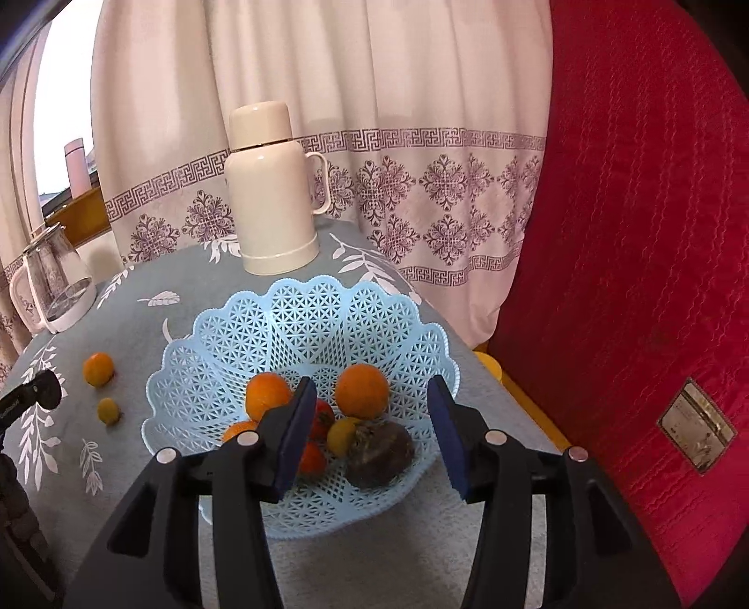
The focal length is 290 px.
Question: Guess how far the red fruit at [323, 419] is from the lens.
Answer: 17.2cm

Question: Tell me the distance from the camera to the orange fruit at [363, 388].
Answer: 18.1cm

Question: Can you estimate how wide the orange fruit at [363, 388] actually is?
Answer: 3.5cm

Question: Can you tell how far the light blue lattice basket at [313, 328] is from the camera?
Answer: 25.9cm

Question: Report the point-to-point distance between the light blue lattice basket at [313, 328] and the orange fruit at [363, 388].
Answer: 9.7cm

